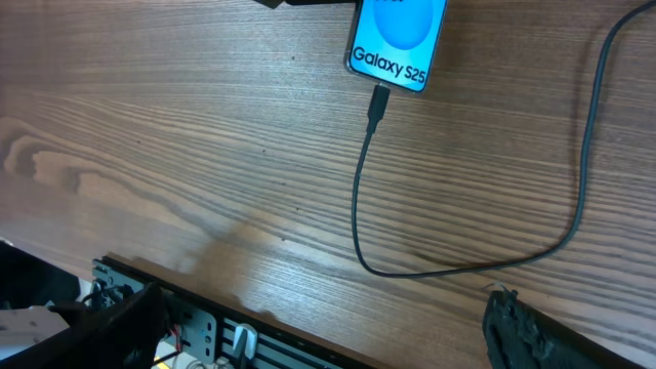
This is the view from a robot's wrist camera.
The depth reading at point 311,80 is 33.3 centimeters.
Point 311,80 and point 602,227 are 27.5 centimeters apart.
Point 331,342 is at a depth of 35.7 centimeters.
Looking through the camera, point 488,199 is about 27.8 centimeters away.
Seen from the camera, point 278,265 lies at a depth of 37.5 centimeters.
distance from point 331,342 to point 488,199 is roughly 22.0 centimeters
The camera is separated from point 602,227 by 24.8 centimeters.
